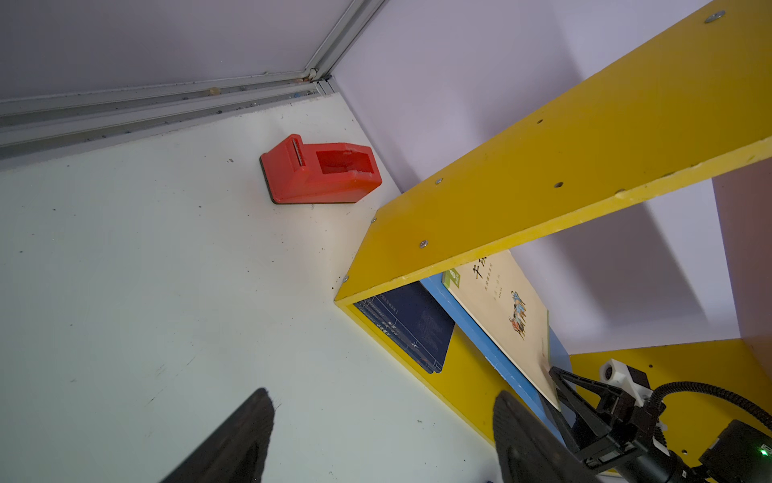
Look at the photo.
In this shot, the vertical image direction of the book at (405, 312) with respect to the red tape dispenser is down.
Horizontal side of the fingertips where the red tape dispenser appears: left
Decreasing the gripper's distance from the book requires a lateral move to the right.
